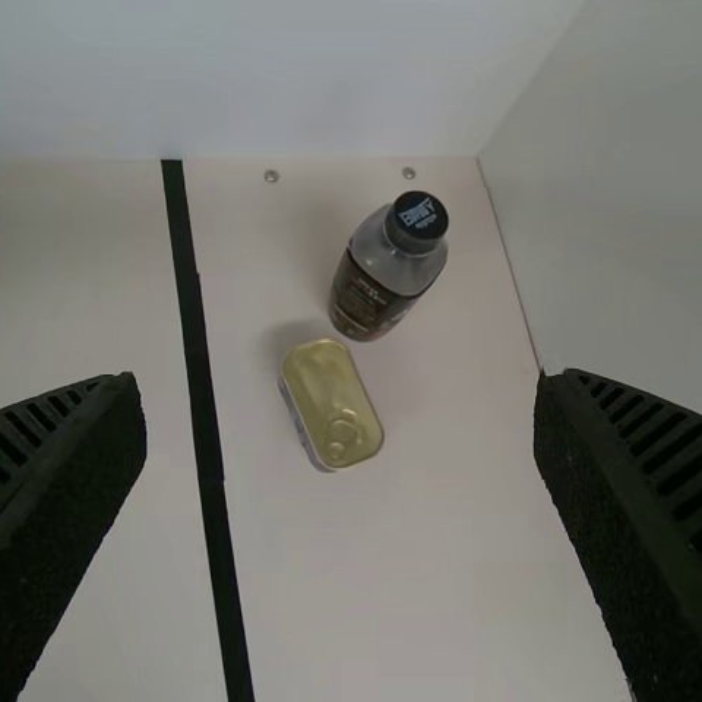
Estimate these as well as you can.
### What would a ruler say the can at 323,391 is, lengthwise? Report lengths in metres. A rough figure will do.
Looks like 0.10 metres.

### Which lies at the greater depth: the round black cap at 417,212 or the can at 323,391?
The can is more distant.

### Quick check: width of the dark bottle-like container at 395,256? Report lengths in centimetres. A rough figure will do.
Close to 6 centimetres.

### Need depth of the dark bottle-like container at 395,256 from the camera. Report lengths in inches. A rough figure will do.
Close to 15 inches.

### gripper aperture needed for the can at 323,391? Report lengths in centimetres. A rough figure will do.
I'd say 6 centimetres.

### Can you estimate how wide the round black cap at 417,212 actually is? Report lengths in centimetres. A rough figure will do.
Looks like 4 centimetres.

